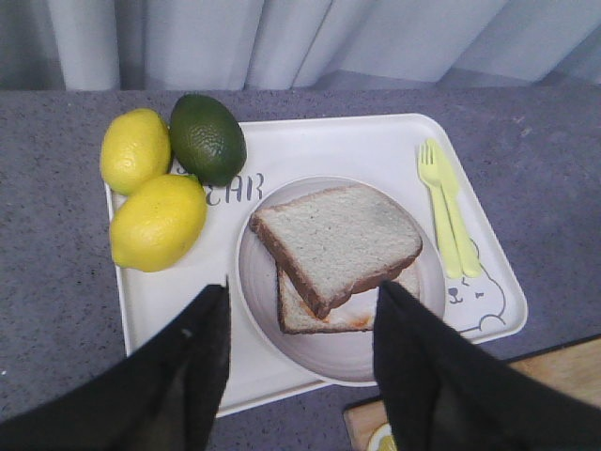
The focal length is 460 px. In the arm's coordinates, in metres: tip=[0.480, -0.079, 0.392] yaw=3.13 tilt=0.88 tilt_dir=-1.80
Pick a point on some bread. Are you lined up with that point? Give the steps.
Bread: pixel (341, 240)
Going straight down, the gripper lands at: (191, 415)
Offset right in the image: about 0.101 m
Offset up in the image: about 0.135 m
Image right, in the arm's axes = (cos(yaw), sin(yaw)) = (cos(3.13), sin(3.13)) = (-1.000, 0.012)
Image up, in the arm's axes = (-sin(yaw), cos(yaw)) = (-0.012, -1.000)
Move = offset right * image right + offset up * image up = 0.101 * (-1.000, 0.012) + 0.135 * (-0.012, -1.000) = (-0.103, -0.134) m
New position = tip + move = (0.480, -0.079) + (-0.103, -0.134) = (0.377, -0.213) m
Distance to move = sqrt((-0.103)^2 + (-0.134)^2) = 0.169 m
Lined up (within 0.02 m)? 0.169 >= 0.02, so no
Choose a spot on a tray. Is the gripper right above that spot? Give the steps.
Tray: pixel (370, 149)
Going straight down, the gripper lands at: (191, 415)
Offset right in the image: about 0.163 m
Offset up in the image: about 0.281 m
Image right, in the arm's axes = (cos(yaw), sin(yaw)) = (cos(3.13), sin(3.13)) = (-1.000, 0.012)
Image up, in the arm's axes = (-sin(yaw), cos(yaw)) = (-0.012, -1.000)
Move = offset right * image right + offset up * image up = 0.163 * (-1.000, 0.012) + 0.281 * (-0.012, -1.000) = (-0.166, -0.279) m
New position = tip + move = (0.480, -0.079) + (-0.166, -0.279) = (0.314, -0.358) m
Distance to move = sqrt((-0.166)^2 + (-0.279)^2) = 0.325 m
Lined up (within 0.02 m)? 0.325 >= 0.02, so no
